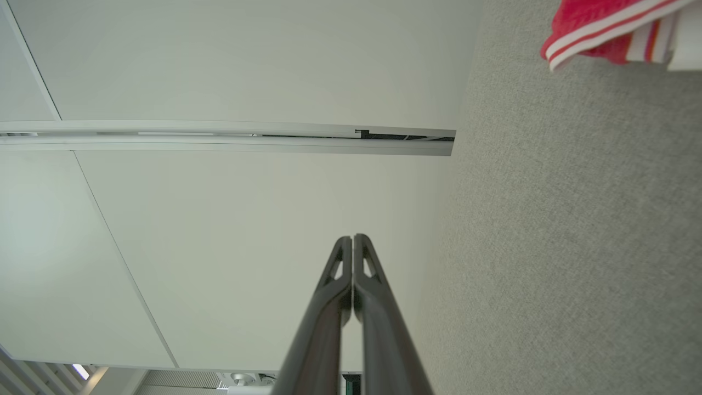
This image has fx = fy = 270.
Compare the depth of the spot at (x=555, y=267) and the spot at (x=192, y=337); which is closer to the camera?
the spot at (x=555, y=267)

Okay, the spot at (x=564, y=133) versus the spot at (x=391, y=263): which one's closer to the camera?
the spot at (x=564, y=133)

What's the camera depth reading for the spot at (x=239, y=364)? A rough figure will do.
1011 mm

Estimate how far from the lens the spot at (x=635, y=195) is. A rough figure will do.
124 mm

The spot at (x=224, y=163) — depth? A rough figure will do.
693 mm

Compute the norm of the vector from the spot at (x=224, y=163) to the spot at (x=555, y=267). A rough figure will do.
715 mm

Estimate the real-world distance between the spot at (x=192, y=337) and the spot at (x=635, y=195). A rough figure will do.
1181 mm

